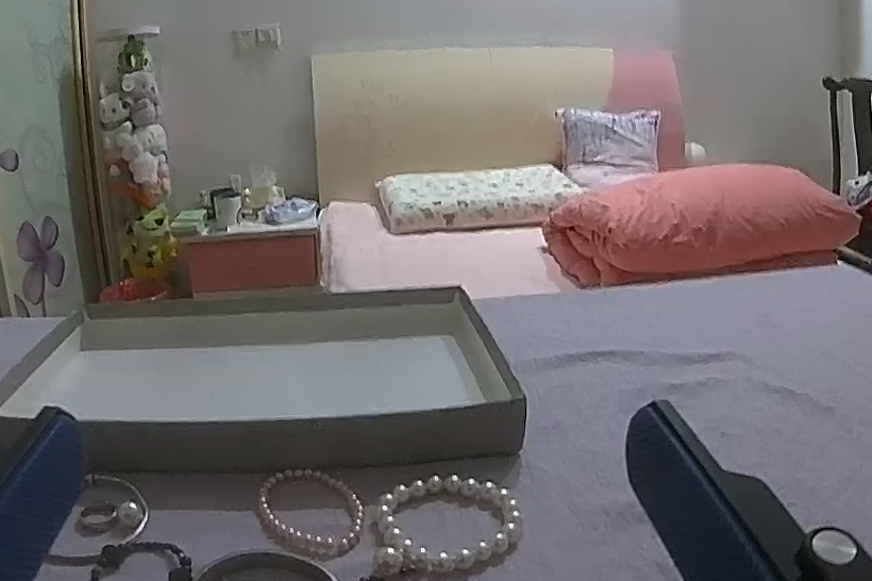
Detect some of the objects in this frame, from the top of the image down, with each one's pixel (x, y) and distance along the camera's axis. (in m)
- white patterned pillow: [604, 137]; 2.243 m
- white patterned pillow: [524, 195]; 2.000 m
- pink folded quilt: [726, 218]; 1.243 m
- silver bangle: [122, 523]; 0.287 m
- white pearl bracelet: [316, 547]; 0.269 m
- white pearl bracelet: [396, 553]; 0.261 m

